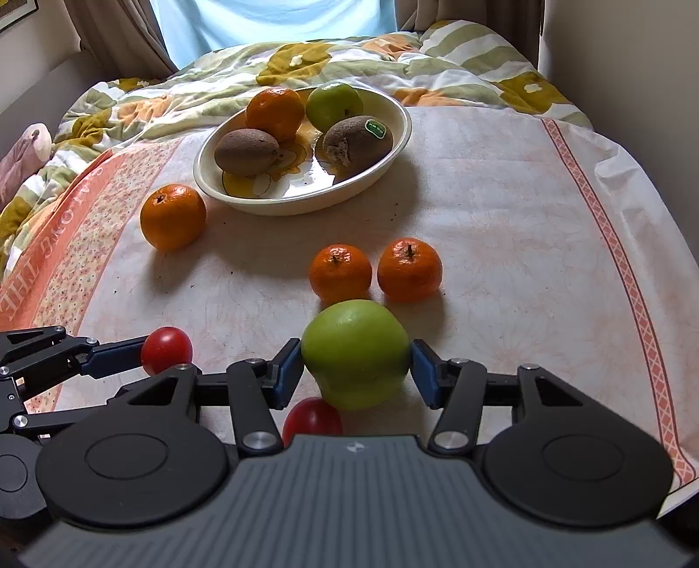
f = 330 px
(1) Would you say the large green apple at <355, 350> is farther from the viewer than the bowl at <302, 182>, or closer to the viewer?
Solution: closer
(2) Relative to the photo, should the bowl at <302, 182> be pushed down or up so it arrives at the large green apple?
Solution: down
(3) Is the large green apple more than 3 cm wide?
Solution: yes
